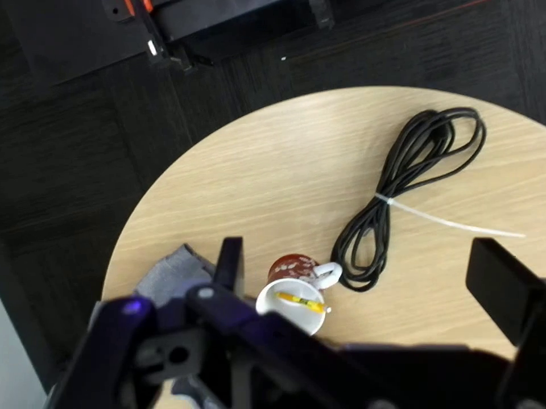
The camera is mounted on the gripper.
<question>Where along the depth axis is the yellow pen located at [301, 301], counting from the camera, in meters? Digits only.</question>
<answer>0.561</answer>
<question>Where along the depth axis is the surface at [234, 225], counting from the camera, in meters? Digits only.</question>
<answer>0.647</answer>
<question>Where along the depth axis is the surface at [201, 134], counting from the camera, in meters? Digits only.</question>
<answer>1.628</answer>
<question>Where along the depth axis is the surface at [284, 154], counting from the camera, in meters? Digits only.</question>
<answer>0.604</answer>
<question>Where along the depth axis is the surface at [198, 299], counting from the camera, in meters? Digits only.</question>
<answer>0.112</answer>
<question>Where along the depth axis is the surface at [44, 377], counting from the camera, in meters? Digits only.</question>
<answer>1.948</answer>
